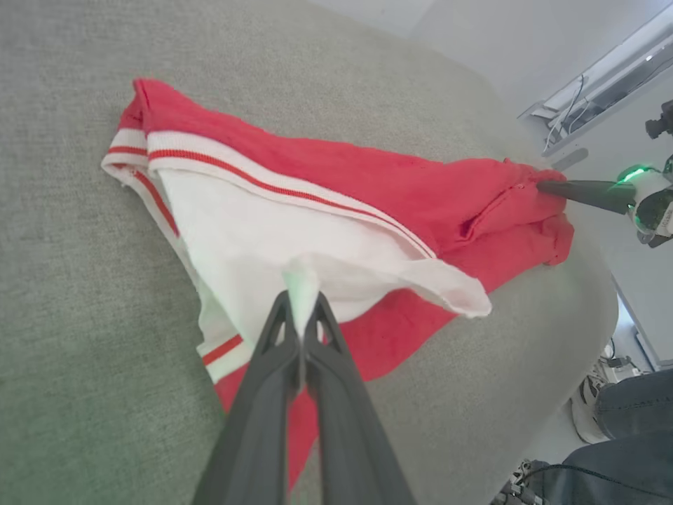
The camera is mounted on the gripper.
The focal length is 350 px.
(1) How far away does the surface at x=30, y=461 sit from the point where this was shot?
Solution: 104 mm
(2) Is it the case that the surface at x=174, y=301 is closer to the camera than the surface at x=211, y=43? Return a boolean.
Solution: true
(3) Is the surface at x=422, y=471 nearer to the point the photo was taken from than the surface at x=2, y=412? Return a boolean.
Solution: false
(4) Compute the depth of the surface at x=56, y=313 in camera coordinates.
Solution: 124 mm
